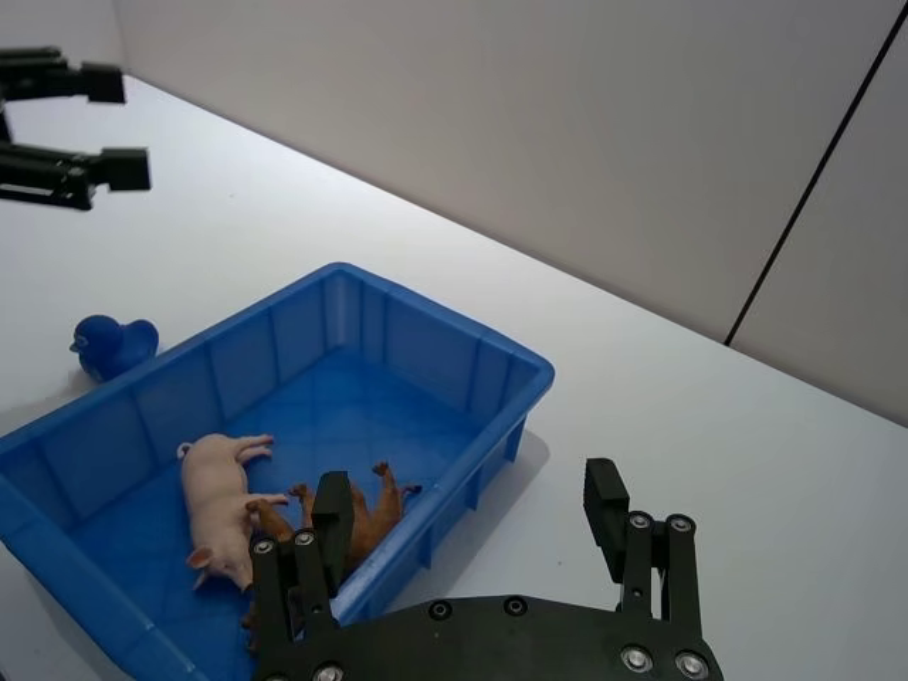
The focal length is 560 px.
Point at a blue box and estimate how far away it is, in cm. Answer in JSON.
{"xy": [361, 372], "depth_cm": 41.4}
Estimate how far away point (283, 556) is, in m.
0.143
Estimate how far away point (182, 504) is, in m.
0.316
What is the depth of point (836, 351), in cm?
45.4
